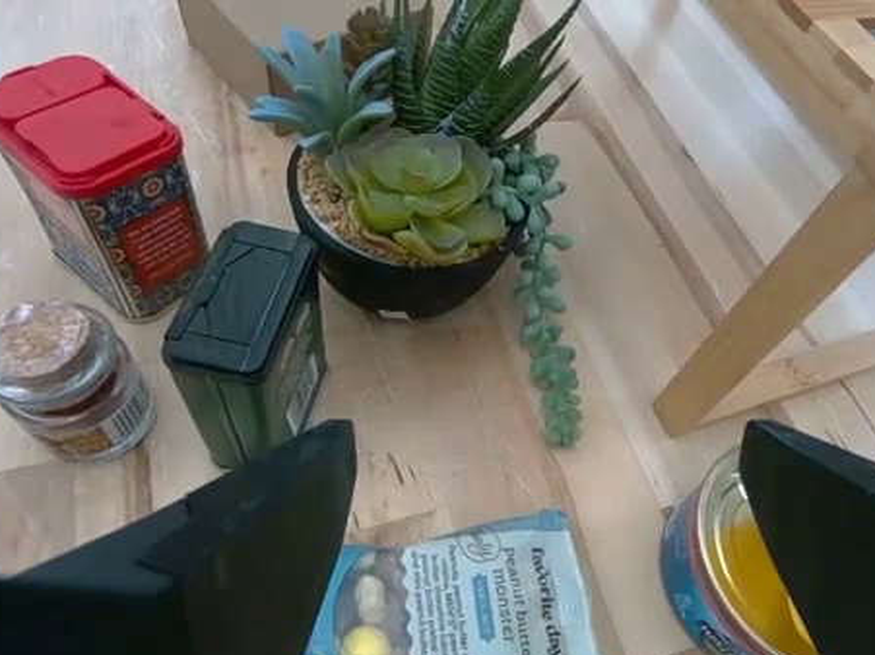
(1) Horizontally speaking, does the can at column 92, row 146 need to move left or right to be in the middle of the image? Format: JSON
Solution: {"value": "right"}
(2) Which side is the dark green tin at column 241, row 342 on compared to the tiny round jar at column 57, row 367 in the image, right or left? Format: JSON
Solution: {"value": "right"}
(3) Which way, left or right, should the potted succulent at column 423, row 185 be dragged across the image to reach the dark green tin at column 241, row 342? Format: JSON
Solution: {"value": "left"}
